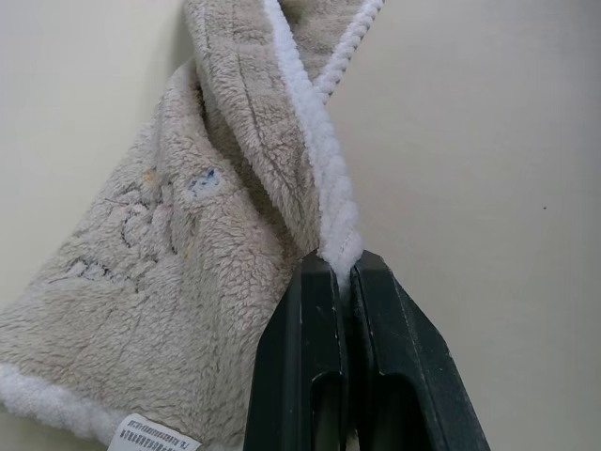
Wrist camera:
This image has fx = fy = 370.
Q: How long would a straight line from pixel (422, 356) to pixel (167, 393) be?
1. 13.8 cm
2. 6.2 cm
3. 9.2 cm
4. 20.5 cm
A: 2.
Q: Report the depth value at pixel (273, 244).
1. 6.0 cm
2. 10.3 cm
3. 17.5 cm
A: 2.
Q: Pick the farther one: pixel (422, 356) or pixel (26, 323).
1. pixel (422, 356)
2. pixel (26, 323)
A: 2.
